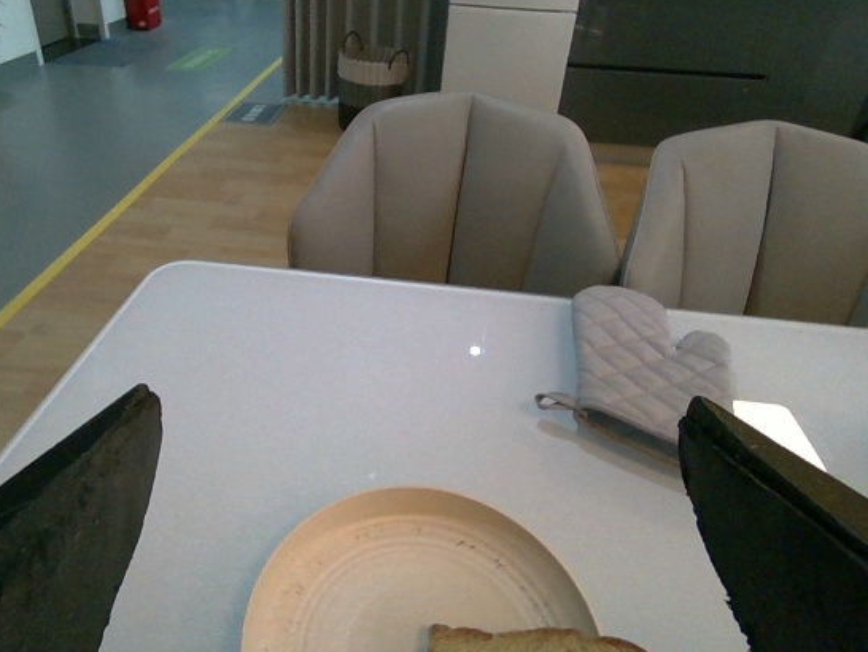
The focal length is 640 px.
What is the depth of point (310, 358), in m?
0.676
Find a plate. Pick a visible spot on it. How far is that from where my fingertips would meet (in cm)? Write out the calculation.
Where the fingertips would meet: at (414, 412), depth ≈ 10.2 cm
Plate: at (375, 574), depth ≈ 44.3 cm
Forward = object depth − fingertip depth = 44.3 − 10.2 = 34.1 cm
Right of the fingertips ≈ 0.3 cm
Down from the fingertips ≈ 18.6 cm
Straight-line distance = √(forward² + right² + down²) = √(34.1² + 0.3² + 18.6²) = 38.8 cm
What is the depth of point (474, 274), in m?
0.888
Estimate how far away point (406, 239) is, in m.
0.883
